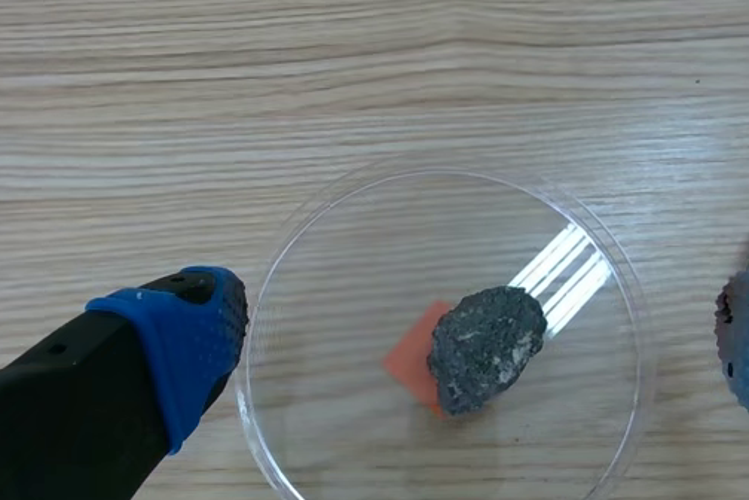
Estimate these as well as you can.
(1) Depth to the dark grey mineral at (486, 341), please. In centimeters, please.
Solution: From the viewpoint of this photo, the dark grey mineral at (486, 341) is 12.7 cm away.
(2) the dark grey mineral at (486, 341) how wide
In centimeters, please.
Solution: For the dark grey mineral at (486, 341), the width is 2.8 cm.
